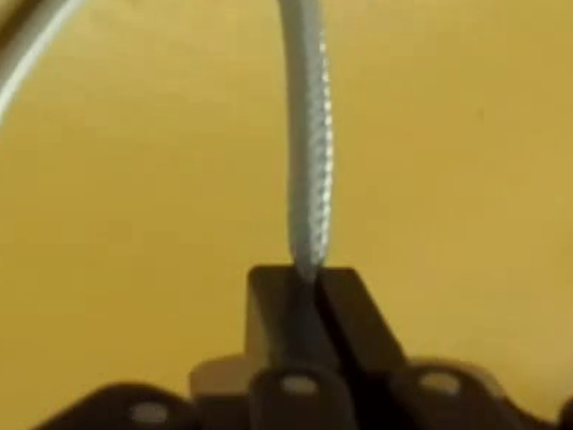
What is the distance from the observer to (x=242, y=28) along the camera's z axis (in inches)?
9.60

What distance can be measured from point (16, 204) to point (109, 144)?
2.9cm

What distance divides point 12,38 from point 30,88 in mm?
18

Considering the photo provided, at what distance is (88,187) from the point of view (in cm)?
27.2

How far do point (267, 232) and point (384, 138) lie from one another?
0.048 m

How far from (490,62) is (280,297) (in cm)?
16.9

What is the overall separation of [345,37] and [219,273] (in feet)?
0.373

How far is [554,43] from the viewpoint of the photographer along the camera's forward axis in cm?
31.6

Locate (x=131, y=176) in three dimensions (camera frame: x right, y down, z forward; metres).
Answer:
(-0.041, -0.010, 0.277)

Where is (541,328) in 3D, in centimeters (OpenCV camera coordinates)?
(12.7, 5.7, 58.1)

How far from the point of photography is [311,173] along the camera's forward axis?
0.556 ft

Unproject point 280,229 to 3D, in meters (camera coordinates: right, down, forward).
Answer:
(-0.003, 0.005, 0.344)

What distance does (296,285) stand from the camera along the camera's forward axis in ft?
0.532

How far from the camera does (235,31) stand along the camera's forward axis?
9.57 inches

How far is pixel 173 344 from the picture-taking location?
1.276ft

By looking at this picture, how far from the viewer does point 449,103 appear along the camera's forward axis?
1.052 feet

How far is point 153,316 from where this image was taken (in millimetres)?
361
